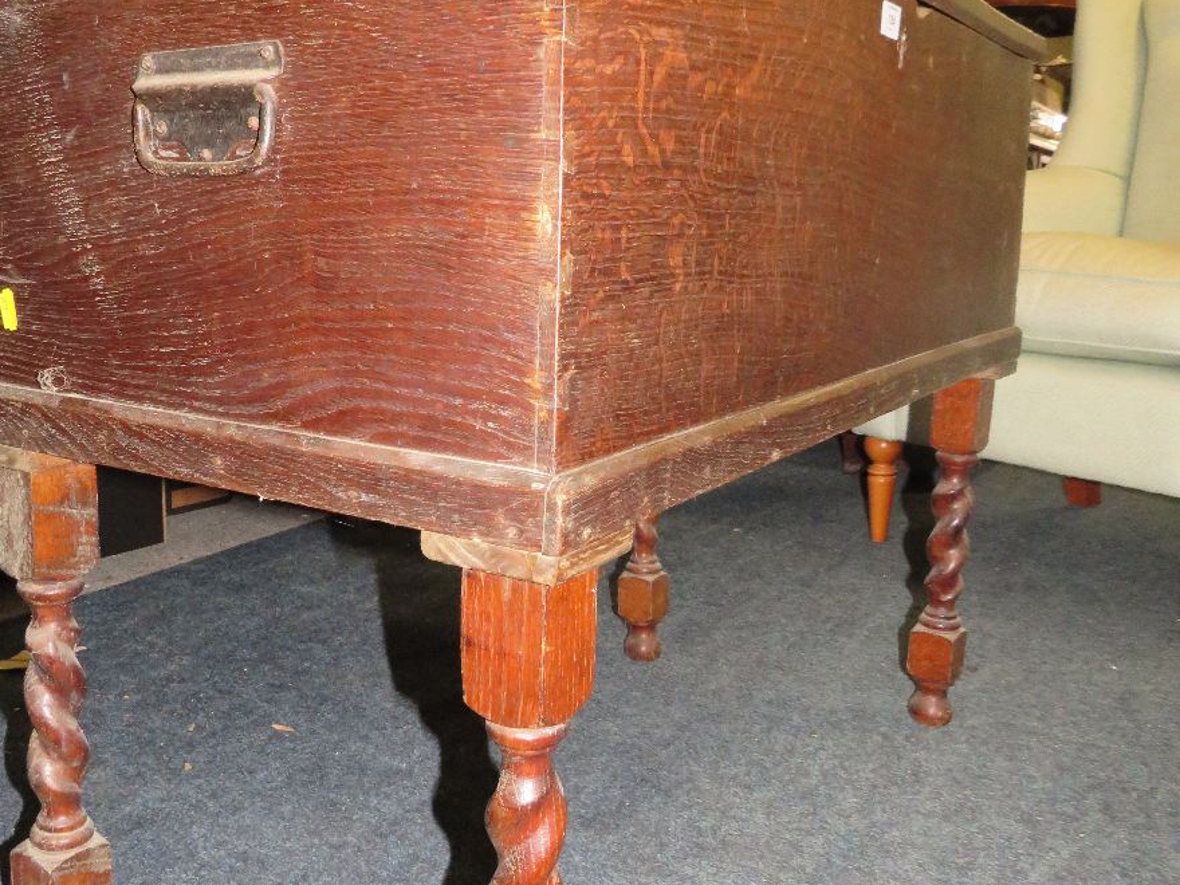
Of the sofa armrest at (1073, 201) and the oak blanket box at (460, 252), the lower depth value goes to the oak blanket box.
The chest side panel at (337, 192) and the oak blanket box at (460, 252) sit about 4 inches from each other.
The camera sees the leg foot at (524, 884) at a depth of 41 inches.
